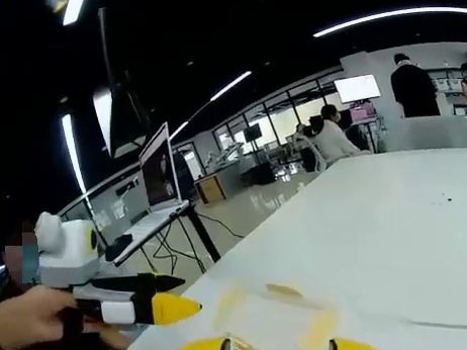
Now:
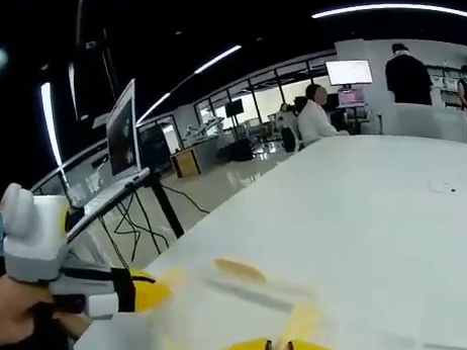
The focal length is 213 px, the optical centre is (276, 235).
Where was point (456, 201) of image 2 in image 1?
[461, 206]
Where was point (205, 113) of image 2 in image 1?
[225, 139]
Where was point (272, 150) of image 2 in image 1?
[293, 171]
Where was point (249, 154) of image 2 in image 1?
[271, 177]
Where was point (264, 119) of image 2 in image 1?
[282, 141]
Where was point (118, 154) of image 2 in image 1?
[156, 186]
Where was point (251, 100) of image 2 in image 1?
[267, 123]
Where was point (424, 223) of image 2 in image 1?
[427, 230]
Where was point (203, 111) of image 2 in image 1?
[222, 137]
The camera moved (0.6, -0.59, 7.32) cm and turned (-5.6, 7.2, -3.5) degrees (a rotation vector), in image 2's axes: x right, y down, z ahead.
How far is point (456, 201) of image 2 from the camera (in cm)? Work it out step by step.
Same point in image 1: (461, 206)
Lens distortion: too large to triangulate
Estimated depth ≈ 27.5 cm
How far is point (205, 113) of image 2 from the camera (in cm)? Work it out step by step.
Same point in image 1: (225, 139)
Lens distortion: too large to triangulate
Estimated depth ≈ 478.4 cm
